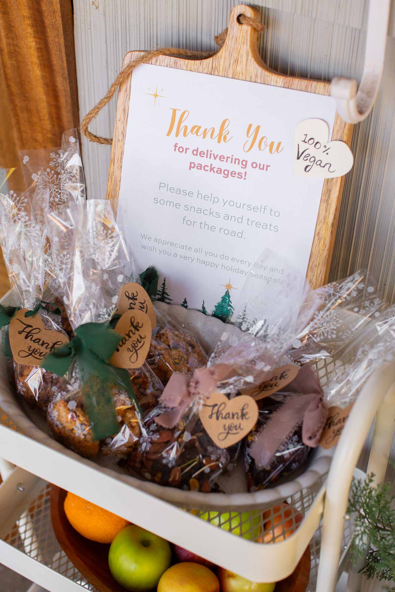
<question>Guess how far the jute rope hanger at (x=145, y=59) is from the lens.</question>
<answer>Roughly 82.1cm.</answer>
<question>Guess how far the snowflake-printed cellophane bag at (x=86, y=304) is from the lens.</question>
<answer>Roughly 74.5cm.</answer>
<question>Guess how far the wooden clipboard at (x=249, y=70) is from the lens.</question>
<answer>Roughly 77.9cm.</answer>
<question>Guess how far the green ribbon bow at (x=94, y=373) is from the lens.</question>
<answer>Roughly 69.1cm.</answer>
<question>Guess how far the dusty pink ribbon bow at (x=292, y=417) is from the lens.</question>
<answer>Roughly 69.3cm.</answer>
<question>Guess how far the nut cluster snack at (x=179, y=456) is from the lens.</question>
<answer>Roughly 69.7cm.</answer>
